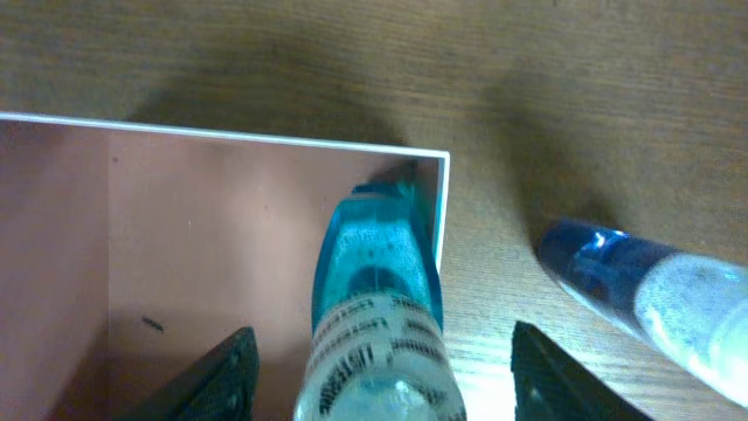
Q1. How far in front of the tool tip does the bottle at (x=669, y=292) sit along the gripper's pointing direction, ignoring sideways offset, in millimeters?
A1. 47

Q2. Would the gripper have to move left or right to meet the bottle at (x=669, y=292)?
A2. right

